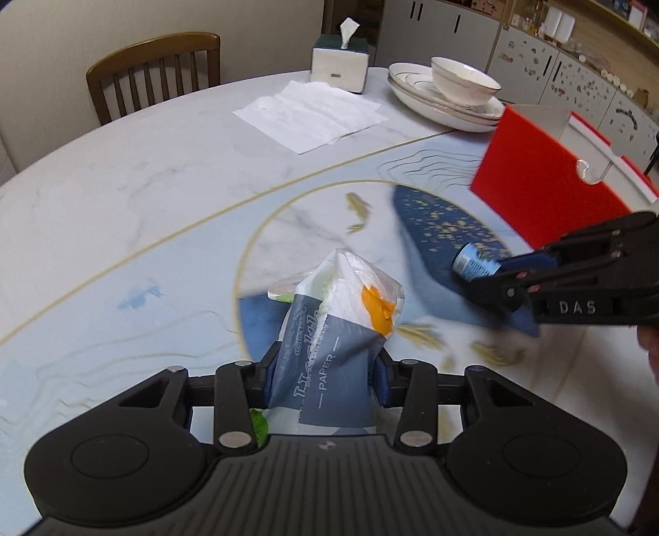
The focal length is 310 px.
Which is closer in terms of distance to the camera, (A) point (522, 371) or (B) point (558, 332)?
(A) point (522, 371)

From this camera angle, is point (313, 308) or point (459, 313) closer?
point (313, 308)

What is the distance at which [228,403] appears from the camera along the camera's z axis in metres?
0.076

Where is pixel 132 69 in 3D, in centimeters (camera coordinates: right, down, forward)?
(-62.5, -66.1, 67.9)

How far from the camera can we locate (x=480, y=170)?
283mm

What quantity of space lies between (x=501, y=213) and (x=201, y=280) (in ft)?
0.958

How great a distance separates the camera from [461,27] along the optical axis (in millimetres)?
1415

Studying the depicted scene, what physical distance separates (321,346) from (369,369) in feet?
0.075

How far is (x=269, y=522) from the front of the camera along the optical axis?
3.8 centimetres

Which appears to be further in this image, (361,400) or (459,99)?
(459,99)

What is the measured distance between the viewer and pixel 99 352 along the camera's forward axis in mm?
163

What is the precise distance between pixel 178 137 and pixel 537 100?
1.986 m

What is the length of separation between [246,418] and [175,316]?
5.66 inches

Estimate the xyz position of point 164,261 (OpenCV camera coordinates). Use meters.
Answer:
(-0.122, -0.010, 0.212)

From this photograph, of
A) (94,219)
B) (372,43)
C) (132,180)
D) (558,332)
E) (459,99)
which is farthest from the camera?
(372,43)

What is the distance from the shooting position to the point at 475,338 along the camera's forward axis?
20.1 centimetres

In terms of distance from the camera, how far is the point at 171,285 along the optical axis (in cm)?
20.1

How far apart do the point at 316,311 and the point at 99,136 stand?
17.13 inches

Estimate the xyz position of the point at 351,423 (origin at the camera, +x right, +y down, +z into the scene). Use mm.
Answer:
(9, 55, 105)

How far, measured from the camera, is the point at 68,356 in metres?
0.156

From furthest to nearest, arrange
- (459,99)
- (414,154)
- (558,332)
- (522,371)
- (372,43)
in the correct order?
(372,43) → (459,99) → (414,154) → (558,332) → (522,371)

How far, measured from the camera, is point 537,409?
6.1 cm

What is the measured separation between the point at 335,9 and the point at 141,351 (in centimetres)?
321.7
